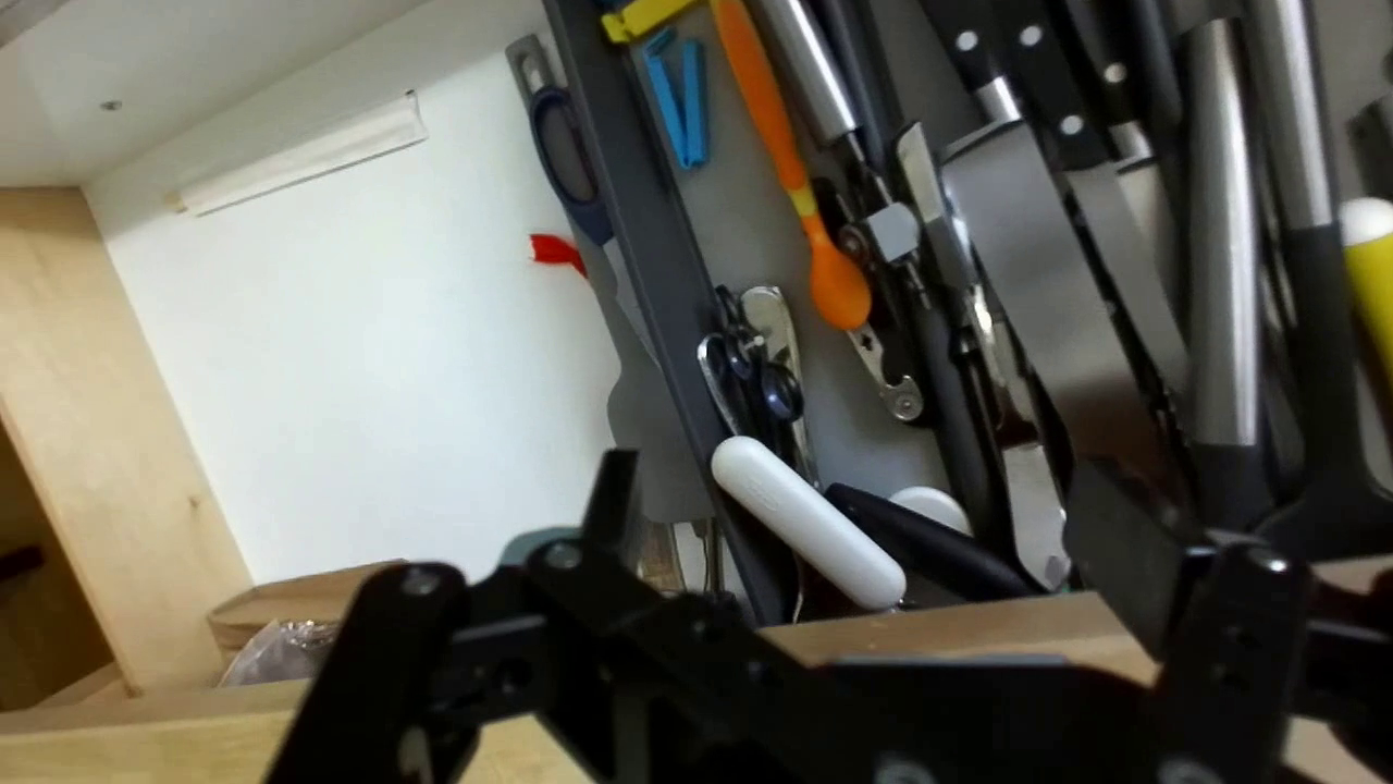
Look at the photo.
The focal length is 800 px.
1. I need the width of the white handle at pixel [762, 482]. A rough figure will do.
3 cm
2. Quick question, how long is the white handle at pixel [762, 482]? A rough figure will do.
11 cm
3. Estimate how far the orange spoon at pixel [839, 281] lies from the white handle at pixel [762, 482] in the physical scene. A rough figure will do.
10 cm
4. How far does the camera sit from the orange spoon? A rough figure will do.
35 cm
